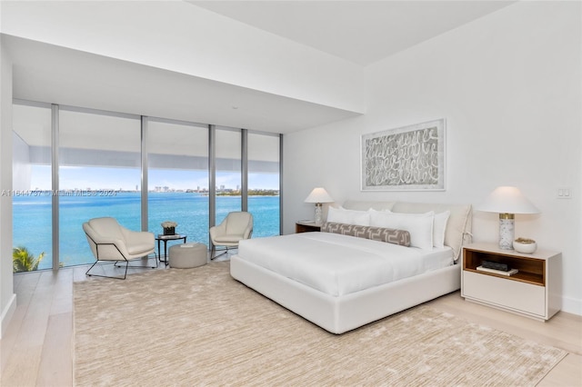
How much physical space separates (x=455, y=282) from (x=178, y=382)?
2.96m

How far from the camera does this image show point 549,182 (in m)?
3.14

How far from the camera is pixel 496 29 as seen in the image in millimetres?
3527

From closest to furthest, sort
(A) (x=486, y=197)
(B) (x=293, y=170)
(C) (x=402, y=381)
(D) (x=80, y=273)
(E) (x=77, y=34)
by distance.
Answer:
(C) (x=402, y=381) < (E) (x=77, y=34) < (A) (x=486, y=197) < (D) (x=80, y=273) < (B) (x=293, y=170)

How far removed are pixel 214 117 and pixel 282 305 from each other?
3.68 meters

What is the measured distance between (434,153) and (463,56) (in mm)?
1205

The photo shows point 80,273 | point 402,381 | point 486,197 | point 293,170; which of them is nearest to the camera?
point 402,381

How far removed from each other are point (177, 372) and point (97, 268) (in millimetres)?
3585

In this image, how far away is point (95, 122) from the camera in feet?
16.9

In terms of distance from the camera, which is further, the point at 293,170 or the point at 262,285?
the point at 293,170

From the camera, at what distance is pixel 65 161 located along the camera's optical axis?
491cm

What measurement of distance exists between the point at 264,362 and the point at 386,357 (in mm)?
846

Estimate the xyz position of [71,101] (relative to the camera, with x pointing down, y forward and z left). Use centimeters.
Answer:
(-133, 451, 316)

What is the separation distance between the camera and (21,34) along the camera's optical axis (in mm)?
2598

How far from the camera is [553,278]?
9.51 feet

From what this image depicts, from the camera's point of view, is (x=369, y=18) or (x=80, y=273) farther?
(x=80, y=273)

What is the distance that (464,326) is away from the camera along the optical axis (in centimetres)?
267

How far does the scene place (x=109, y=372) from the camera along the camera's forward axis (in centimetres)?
201

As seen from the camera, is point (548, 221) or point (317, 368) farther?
point (548, 221)

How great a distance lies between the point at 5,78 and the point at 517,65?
16.6 ft

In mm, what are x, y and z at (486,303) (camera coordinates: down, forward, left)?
(1114, 3156, -1975)

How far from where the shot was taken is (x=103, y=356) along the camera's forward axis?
2.21m

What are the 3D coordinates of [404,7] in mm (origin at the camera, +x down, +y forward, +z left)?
(-2062, 3473, -1255)
